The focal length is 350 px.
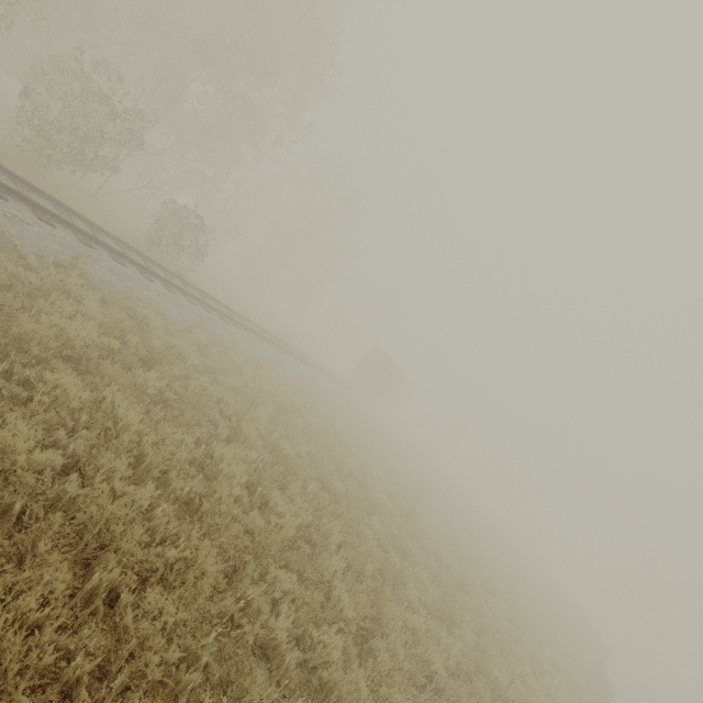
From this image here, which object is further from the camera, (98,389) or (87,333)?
(87,333)

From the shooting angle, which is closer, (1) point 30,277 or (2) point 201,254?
(1) point 30,277

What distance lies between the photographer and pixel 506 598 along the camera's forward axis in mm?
14008

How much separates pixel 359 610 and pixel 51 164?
55.2 feet

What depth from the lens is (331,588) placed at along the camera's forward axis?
19.4 ft

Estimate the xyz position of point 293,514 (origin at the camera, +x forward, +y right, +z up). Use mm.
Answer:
(7195, -1180, -3339)

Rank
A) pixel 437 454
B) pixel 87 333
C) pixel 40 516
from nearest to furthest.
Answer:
pixel 40 516 → pixel 87 333 → pixel 437 454

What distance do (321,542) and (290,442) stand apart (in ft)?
11.1

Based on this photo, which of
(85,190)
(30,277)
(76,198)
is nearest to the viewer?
(30,277)

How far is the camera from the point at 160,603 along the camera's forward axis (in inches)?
135

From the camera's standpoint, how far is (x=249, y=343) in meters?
16.0

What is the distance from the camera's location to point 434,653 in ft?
21.5

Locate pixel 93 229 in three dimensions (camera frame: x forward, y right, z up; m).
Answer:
(10.97, -8.04, 3.82)

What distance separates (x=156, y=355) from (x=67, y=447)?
3.51 metres

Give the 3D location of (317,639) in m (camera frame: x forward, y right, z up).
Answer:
(4.86, -0.46, -3.99)

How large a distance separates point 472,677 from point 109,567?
6907mm

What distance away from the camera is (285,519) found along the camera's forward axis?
6082 mm

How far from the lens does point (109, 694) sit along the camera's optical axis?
2.94 meters

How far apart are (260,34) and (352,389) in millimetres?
26128

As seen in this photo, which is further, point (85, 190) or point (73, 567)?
point (85, 190)

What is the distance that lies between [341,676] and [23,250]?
9511 mm

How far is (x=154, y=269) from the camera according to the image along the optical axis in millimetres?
12672
